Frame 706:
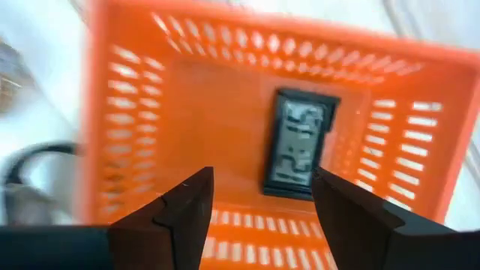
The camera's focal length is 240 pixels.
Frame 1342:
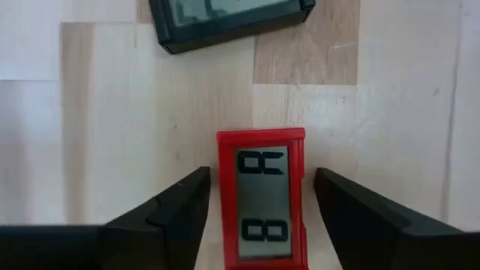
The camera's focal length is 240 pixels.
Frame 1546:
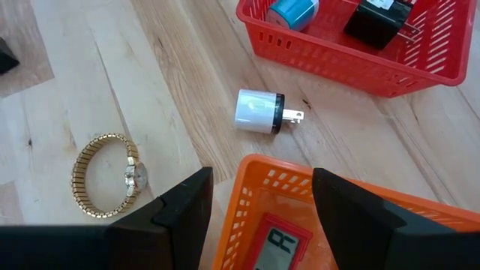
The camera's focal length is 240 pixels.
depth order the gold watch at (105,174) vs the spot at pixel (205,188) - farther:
the gold watch at (105,174)
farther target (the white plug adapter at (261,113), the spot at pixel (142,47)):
the spot at pixel (142,47)
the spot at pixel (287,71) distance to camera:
216 mm
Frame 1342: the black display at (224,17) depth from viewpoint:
95 mm
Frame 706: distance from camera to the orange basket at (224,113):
149 mm
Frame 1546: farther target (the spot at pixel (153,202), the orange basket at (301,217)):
the orange basket at (301,217)
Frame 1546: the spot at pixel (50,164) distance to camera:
194 mm
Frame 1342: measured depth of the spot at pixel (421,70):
106 mm
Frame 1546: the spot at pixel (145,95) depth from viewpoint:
210 mm
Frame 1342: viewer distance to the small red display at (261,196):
96 mm
